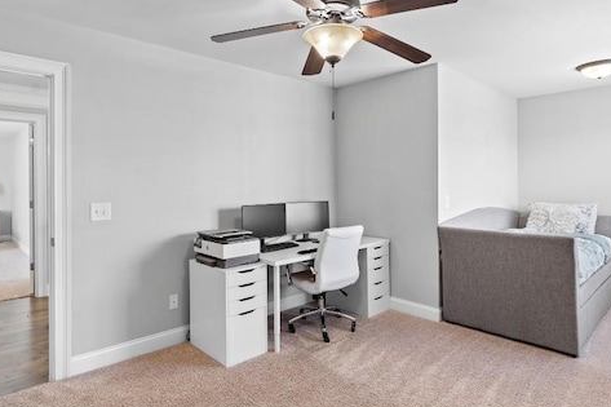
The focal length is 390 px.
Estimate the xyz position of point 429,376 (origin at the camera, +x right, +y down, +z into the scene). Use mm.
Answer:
(830, 1147, 2660)

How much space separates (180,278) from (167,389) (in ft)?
2.99

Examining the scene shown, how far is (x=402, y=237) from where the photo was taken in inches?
154

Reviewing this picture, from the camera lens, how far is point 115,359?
2.94 meters

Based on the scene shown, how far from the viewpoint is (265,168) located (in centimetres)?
383

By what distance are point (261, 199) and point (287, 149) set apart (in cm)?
60

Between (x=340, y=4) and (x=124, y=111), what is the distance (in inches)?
73.9

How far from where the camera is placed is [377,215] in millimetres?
4111

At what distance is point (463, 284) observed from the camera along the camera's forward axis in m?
3.47

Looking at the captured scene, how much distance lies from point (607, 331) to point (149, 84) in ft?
14.0

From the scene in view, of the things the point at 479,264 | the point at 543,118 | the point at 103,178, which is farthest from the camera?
the point at 543,118

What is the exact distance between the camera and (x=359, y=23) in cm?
261

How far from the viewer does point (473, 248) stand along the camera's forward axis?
3.39 m

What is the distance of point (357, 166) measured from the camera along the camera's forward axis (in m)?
4.27

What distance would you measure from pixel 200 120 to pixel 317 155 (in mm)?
1427

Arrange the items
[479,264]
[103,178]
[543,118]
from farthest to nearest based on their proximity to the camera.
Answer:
1. [543,118]
2. [479,264]
3. [103,178]

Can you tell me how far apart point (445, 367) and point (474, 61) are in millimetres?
2562

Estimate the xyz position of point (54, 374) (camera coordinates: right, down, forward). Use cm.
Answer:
(-165, 112, 272)

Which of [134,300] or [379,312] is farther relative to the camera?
[379,312]

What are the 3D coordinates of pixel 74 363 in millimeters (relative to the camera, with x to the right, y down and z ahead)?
(-1554, 1073, 2769)

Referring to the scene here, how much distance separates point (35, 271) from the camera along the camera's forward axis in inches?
184

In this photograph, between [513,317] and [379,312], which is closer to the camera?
[513,317]
